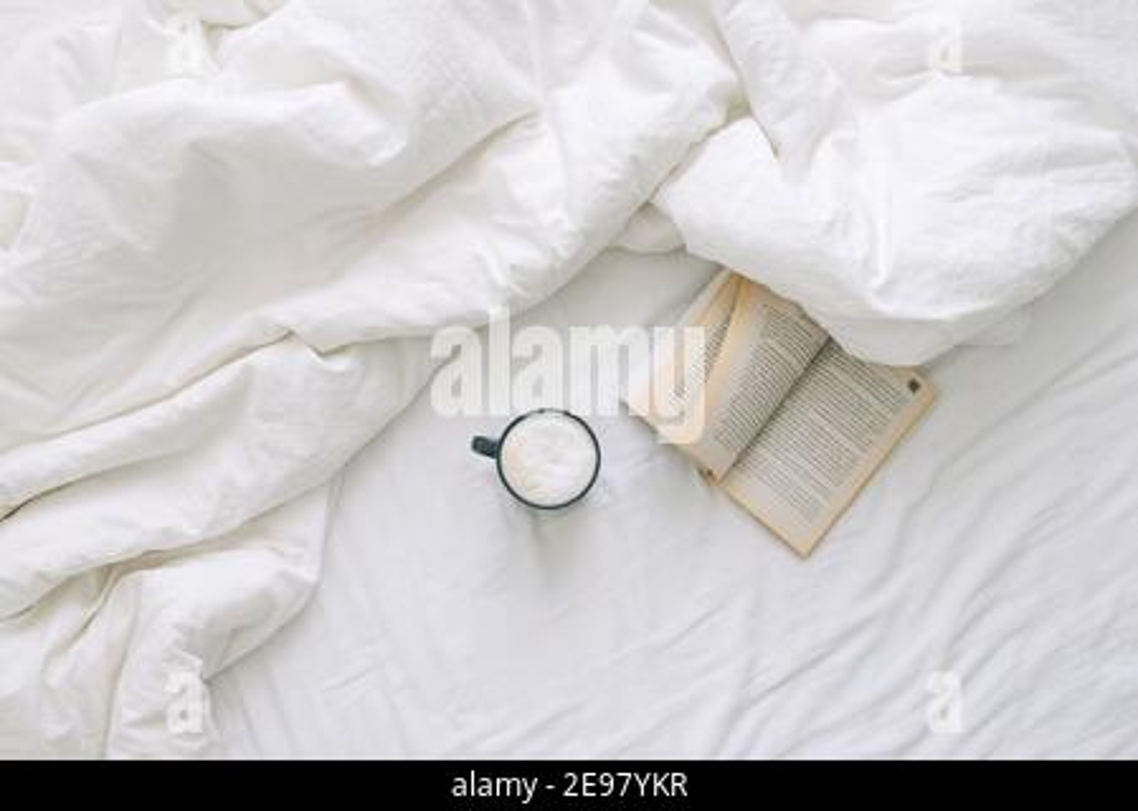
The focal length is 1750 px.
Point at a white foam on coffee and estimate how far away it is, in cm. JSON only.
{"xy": [548, 459], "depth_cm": 142.5}
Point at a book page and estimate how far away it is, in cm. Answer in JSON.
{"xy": [824, 444], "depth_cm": 147.5}
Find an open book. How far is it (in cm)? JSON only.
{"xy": [776, 409], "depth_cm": 148.8}
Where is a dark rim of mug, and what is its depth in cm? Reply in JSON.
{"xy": [523, 421], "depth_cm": 142.8}
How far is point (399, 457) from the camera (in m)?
1.47
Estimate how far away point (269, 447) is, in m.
1.42
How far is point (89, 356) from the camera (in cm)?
141.3
